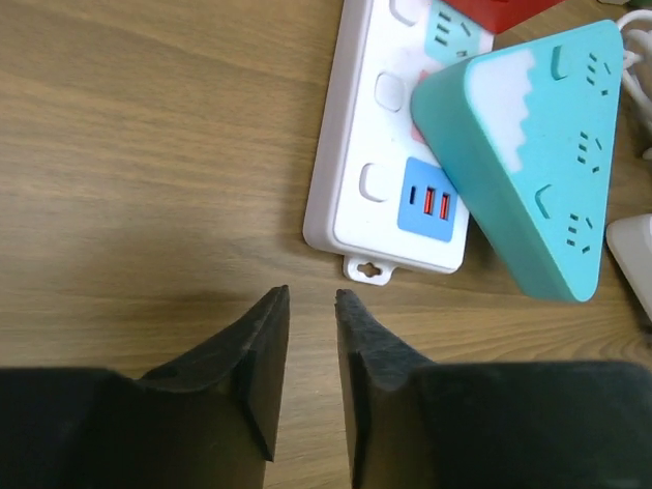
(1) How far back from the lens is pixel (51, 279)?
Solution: 14.5 cm
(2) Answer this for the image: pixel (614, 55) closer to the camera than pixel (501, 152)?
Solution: no
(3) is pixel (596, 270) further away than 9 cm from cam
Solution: yes
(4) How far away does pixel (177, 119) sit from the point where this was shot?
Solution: 16.6 cm
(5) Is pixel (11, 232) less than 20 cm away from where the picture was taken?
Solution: yes
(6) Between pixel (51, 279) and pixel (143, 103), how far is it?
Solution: 7.5 cm
